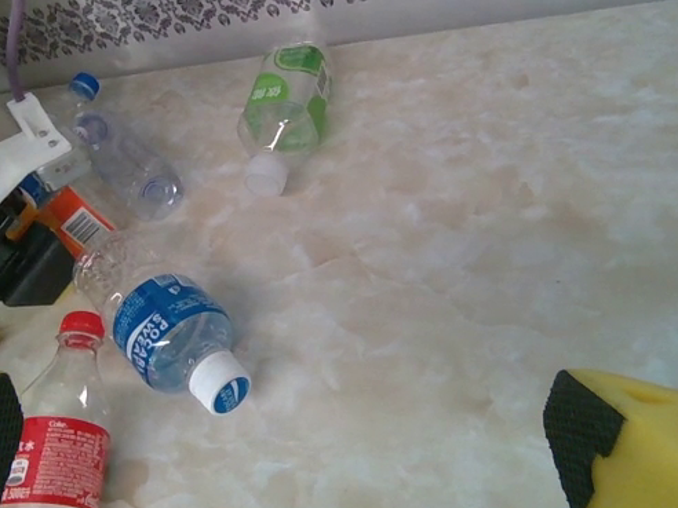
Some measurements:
Q1. If the white cap at (218,380) is going to bump into the red cap at (77,321) by moving sideways, it has to move which way in the picture, left or right?
A1. left

Q2. To put a marker next to the white cap at (218,380) on the side nearest the red cap at (77,321), should it go on the left or right of the white cap at (218,380) in the photo?
A2. left

